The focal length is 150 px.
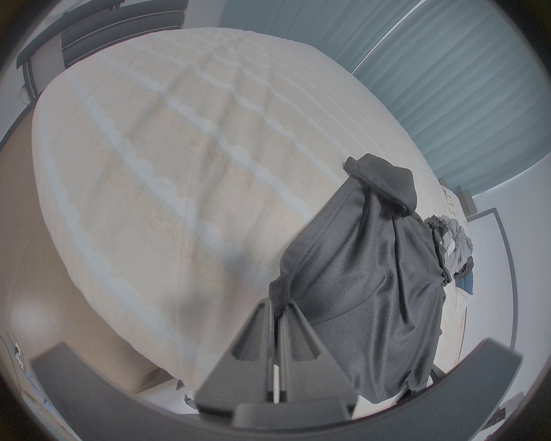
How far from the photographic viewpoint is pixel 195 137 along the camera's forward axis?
0.125 meters

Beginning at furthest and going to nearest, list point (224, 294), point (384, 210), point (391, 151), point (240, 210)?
point (391, 151), point (384, 210), point (240, 210), point (224, 294)

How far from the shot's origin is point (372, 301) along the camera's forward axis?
0.144 m

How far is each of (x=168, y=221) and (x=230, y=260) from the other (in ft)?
0.177

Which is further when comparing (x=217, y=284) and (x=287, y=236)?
(x=287, y=236)

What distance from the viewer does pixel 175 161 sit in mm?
111

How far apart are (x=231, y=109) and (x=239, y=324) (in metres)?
0.216

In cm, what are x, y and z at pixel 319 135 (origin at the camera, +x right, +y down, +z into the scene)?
(6.5, -12.7, 20.7)

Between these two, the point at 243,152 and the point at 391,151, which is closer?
the point at 243,152

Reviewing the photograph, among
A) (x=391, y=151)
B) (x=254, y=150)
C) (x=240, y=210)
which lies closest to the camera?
(x=240, y=210)

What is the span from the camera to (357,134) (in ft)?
0.903

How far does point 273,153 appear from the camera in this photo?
0.156m

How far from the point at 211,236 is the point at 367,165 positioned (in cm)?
22.6

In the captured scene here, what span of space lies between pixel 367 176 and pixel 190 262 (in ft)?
0.739

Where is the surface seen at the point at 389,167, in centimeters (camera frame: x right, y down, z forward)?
(16.8, -7.8, 18.7)

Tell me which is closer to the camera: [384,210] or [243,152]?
[243,152]

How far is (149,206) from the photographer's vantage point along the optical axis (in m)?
0.093

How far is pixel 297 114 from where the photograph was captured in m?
0.202

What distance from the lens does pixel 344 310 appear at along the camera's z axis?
124 millimetres

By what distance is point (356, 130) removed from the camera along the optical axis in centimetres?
28.1

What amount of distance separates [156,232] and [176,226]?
0.61 inches

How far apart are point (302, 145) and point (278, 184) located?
0.076 metres

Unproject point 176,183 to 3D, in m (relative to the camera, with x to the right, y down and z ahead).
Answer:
(-0.078, -0.030, 0.107)
